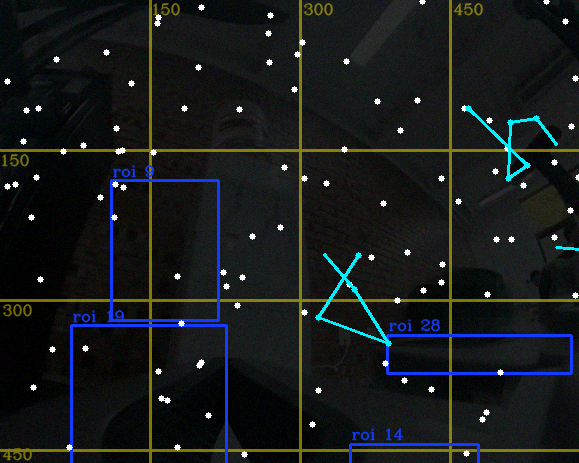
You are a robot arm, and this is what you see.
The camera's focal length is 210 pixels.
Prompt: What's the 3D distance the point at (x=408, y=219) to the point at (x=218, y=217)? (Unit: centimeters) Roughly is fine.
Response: 223

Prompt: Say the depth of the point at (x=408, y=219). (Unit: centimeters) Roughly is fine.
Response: 224

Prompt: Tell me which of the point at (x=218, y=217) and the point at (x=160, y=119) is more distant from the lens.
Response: point at (x=160, y=119)

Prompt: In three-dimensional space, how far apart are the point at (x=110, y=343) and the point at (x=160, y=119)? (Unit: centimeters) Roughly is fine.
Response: 113

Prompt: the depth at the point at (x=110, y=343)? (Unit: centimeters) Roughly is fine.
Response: 47

